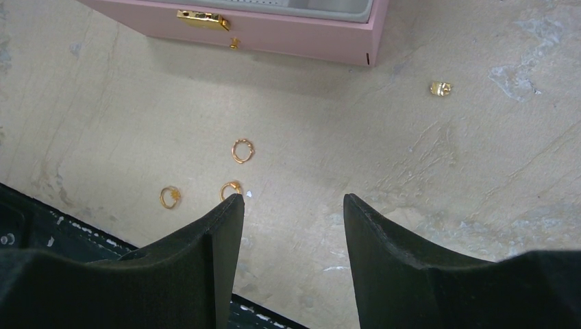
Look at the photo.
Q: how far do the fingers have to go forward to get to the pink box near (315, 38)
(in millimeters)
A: 109
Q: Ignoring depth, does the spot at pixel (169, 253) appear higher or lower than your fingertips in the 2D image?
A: lower
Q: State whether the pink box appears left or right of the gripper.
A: right
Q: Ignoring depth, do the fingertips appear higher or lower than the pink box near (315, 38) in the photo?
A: lower
